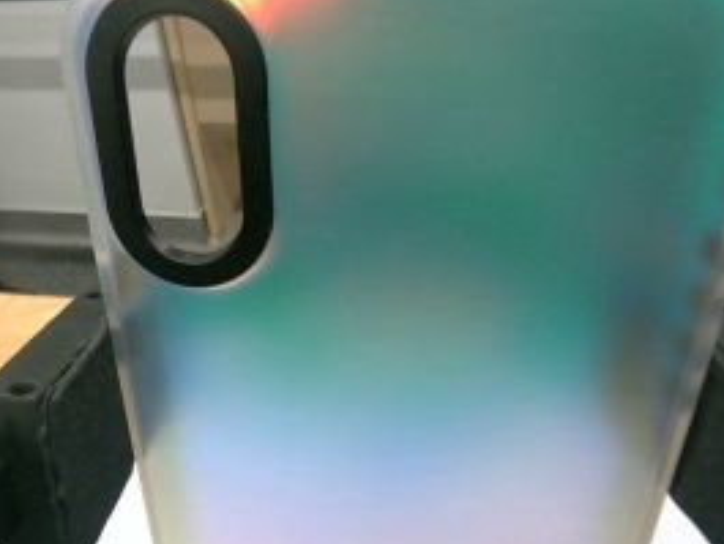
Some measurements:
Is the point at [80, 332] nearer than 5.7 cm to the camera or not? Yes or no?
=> no
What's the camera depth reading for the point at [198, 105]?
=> approx. 135.1 cm
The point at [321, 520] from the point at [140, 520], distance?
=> approx. 22.2 cm
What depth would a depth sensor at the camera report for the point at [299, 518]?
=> approx. 8.2 cm
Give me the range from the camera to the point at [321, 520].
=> approx. 8.3 cm
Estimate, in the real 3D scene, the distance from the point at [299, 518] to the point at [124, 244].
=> approx. 4.5 cm
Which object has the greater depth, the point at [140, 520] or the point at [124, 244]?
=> the point at [140, 520]
